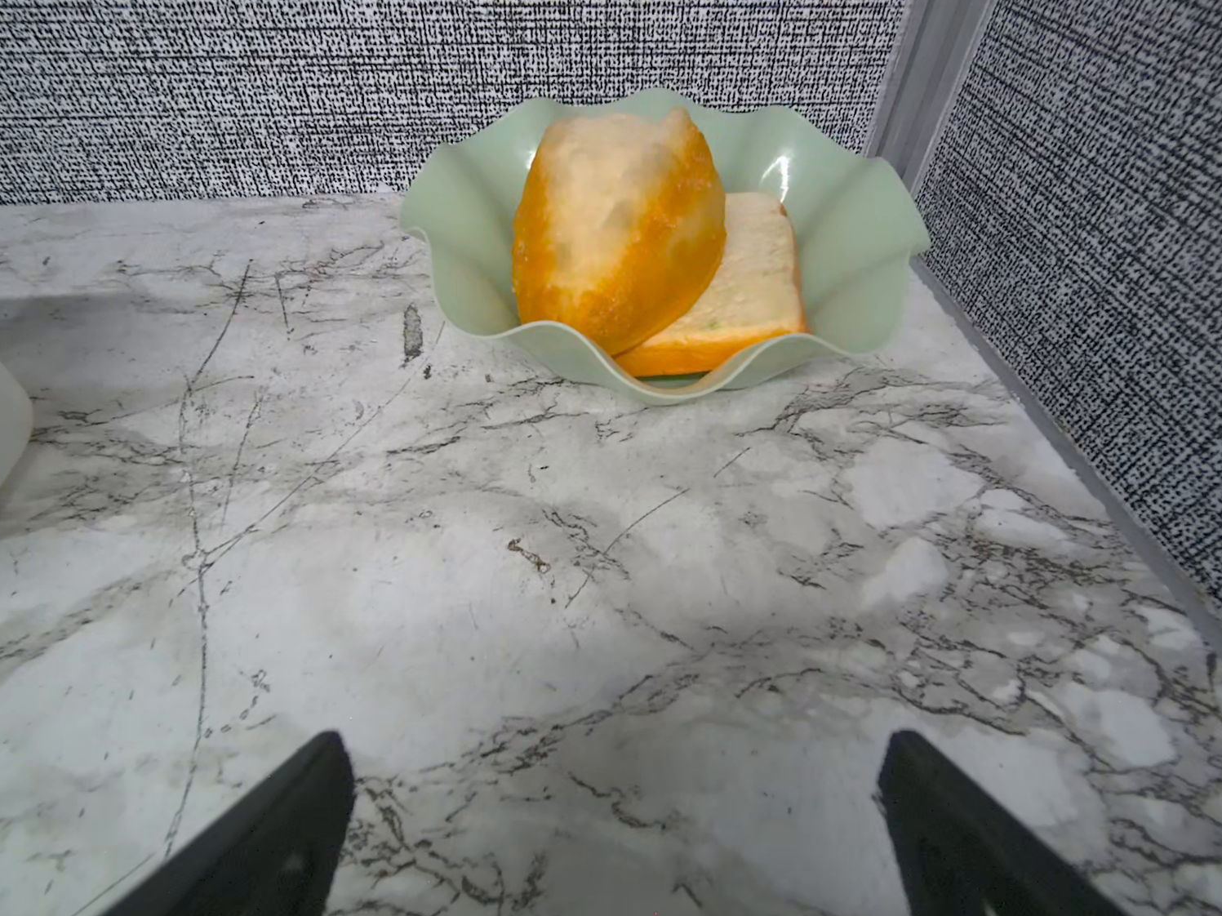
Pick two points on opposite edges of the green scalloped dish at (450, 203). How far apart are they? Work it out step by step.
Real span ≈ 21.4 cm
Opposite edges: (400, 211), (907, 283)
Span in the image = √((907 − 400)² + (283 − 211)²) = 512 px
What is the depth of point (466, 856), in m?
0.146
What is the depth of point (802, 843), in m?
0.150
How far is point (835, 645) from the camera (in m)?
0.185
